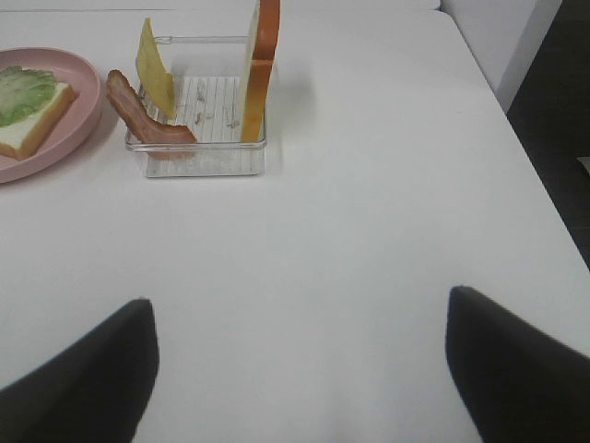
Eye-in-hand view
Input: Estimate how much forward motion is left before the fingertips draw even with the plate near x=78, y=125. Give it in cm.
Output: It's 37.1 cm.
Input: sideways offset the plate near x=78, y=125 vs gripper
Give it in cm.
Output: Around 21.1 cm to the left.
